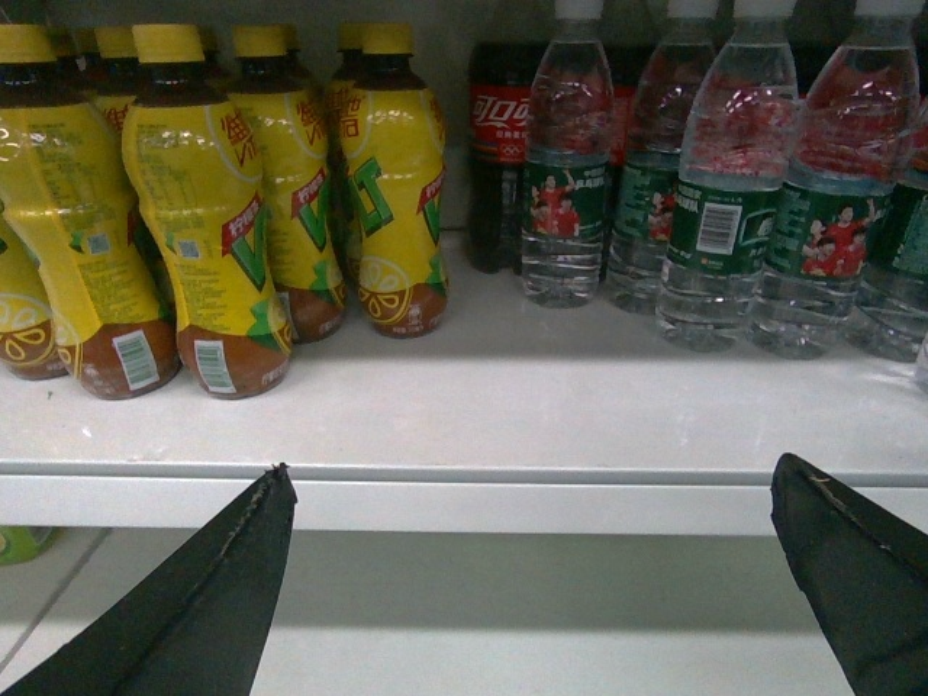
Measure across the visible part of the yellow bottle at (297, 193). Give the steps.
True span ≈ 19.9 cm
Edge pixels: (257, 27), (331, 333)
Span in the image = sqrt((331 - 257)^2 + (333 - 27)^2) = 315 px
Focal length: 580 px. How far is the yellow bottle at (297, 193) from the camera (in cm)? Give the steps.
Depth = focal length * true span / span in the image = 580 * 19.9 / 315 = 36.6 cm
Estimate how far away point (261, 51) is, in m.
0.341
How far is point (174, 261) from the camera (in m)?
0.314
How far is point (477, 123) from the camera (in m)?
0.474
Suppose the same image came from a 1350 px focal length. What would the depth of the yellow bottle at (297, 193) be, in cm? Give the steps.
Depth = focal length * true span / span in the image = 1350 * 19.9 / 315 = 85.3 cm
